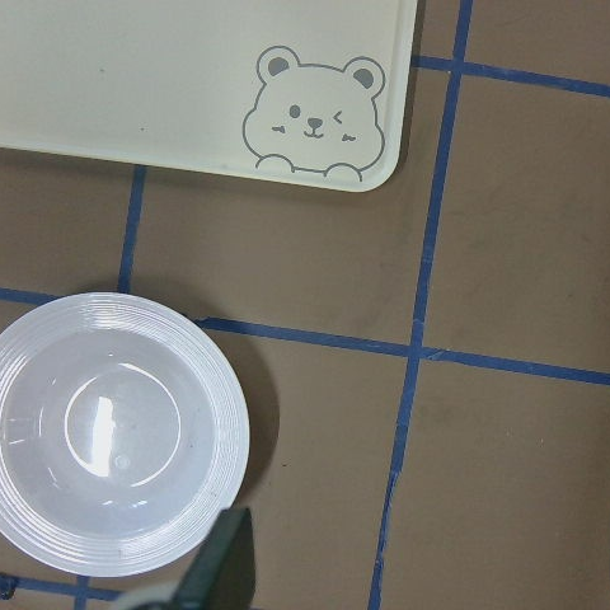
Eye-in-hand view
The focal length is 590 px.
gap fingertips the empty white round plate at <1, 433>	443 millimetres
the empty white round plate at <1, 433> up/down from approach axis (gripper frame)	72 millimetres down
